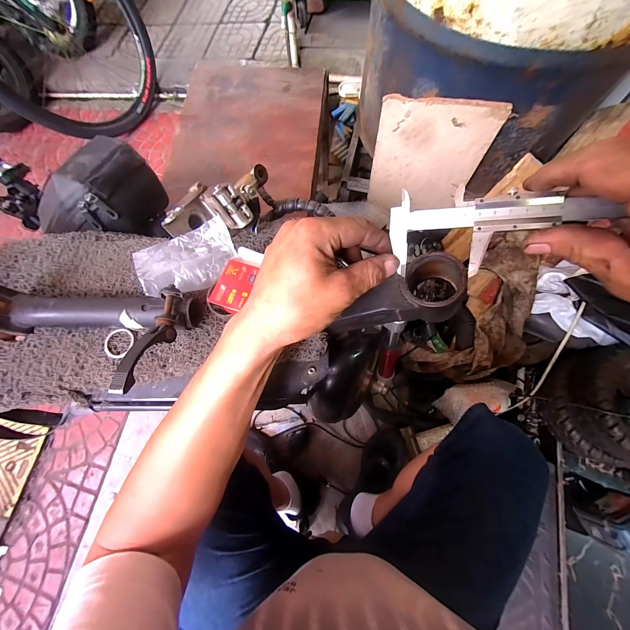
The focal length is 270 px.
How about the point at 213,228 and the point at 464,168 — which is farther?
the point at 464,168

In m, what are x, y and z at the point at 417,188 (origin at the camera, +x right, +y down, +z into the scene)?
(0.266, -0.327, 0.702)

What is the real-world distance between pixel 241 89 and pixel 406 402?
946 mm

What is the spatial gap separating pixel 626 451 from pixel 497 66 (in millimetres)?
759

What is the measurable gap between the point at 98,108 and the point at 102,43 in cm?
34.5

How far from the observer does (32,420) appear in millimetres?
362

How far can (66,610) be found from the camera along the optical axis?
0.654ft

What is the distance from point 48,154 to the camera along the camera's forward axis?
1.273 m

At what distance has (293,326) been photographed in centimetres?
20.6

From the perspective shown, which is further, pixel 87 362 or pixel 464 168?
pixel 464 168

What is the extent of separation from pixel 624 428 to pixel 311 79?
3.400 feet

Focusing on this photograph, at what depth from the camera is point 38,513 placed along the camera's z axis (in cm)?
79.2

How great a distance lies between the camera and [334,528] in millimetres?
721

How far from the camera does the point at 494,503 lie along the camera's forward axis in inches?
14.75

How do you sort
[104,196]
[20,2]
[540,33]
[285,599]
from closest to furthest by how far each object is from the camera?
[285,599]
[104,196]
[540,33]
[20,2]

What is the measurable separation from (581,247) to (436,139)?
533 millimetres

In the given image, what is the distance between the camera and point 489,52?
17.39 inches

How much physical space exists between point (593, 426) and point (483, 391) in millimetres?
205

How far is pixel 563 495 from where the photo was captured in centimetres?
66.0

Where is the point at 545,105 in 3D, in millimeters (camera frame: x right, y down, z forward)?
(419, -382, 495)

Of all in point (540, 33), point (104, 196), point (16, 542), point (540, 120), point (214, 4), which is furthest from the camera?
point (214, 4)

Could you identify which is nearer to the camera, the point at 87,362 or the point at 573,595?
the point at 87,362

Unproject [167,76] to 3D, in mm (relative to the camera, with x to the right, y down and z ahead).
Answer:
(-669, -1082, 1235)
